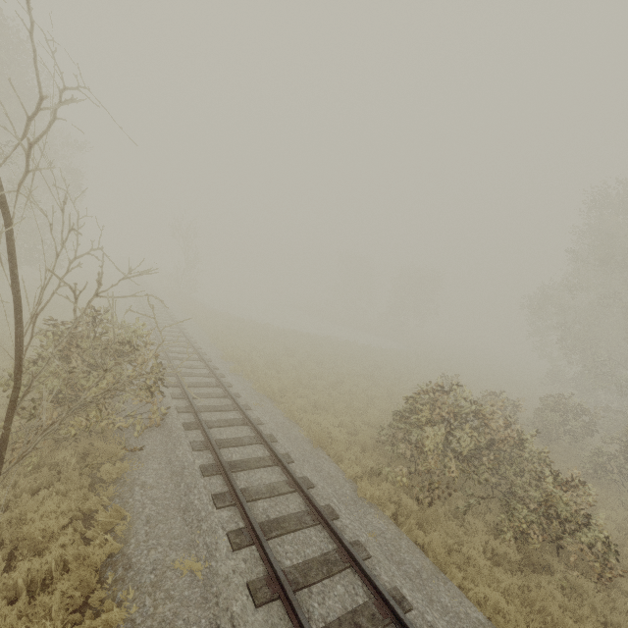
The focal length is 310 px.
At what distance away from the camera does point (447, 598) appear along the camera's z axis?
5930mm

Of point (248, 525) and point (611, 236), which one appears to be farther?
point (611, 236)

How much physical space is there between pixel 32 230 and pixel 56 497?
1964cm

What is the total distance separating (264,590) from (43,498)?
495 cm

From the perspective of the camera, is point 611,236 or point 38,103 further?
point 611,236

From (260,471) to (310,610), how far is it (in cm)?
341

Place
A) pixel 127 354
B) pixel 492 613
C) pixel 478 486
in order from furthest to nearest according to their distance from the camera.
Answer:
pixel 478 486
pixel 127 354
pixel 492 613

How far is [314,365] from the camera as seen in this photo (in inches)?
786

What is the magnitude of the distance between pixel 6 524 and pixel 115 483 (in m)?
1.74

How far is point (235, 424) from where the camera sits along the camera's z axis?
32.5ft

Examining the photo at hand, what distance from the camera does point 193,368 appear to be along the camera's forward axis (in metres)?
13.8

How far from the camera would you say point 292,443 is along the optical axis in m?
10.0

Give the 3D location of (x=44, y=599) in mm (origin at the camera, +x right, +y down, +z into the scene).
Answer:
(-3807, 4028, 4438)

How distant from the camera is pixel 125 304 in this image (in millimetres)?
23672

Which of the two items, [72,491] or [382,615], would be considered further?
[72,491]

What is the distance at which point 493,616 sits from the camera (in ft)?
20.0

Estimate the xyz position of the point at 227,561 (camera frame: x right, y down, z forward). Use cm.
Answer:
(-150, 428, 542)

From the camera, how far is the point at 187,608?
4.70m

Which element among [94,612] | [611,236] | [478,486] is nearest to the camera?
[94,612]

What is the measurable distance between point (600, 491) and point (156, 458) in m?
15.4

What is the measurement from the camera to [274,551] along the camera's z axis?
582 cm

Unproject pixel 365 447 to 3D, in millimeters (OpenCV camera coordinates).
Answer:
(1882, 4892, 11469)
